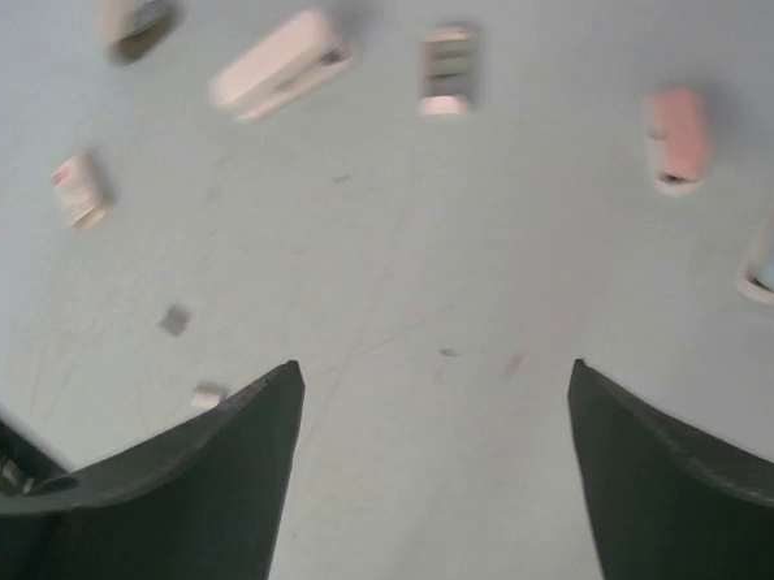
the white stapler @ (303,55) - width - 0.05 metres.
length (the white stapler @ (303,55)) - 0.10 metres.
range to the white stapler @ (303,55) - 0.40 metres.
